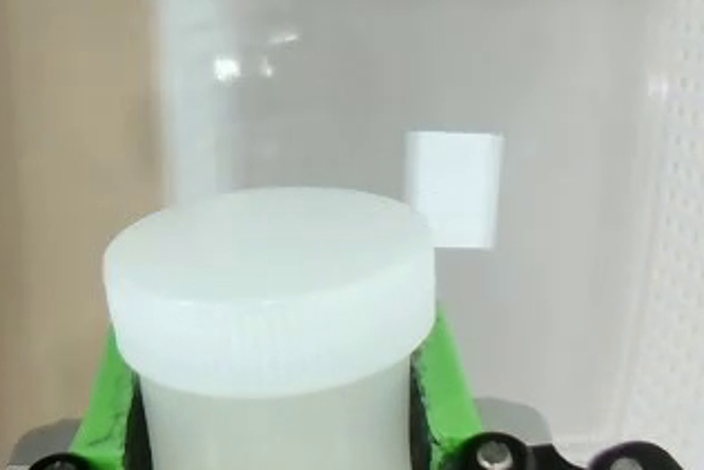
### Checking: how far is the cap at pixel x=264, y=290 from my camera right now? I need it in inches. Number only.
4.5

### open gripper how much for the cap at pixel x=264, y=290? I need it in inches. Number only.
2.1

